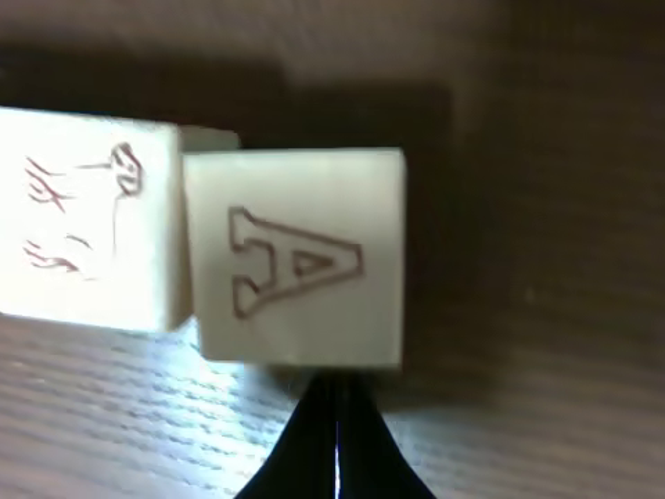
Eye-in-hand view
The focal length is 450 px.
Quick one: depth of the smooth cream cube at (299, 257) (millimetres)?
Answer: 64 mm
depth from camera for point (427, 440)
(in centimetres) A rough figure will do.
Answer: 10 cm
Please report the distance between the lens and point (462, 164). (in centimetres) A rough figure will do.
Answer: 9 cm
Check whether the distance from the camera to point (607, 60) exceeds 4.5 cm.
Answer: yes
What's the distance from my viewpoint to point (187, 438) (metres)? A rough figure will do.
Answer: 0.10 m
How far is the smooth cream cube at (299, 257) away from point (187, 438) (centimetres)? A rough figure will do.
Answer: 6 cm
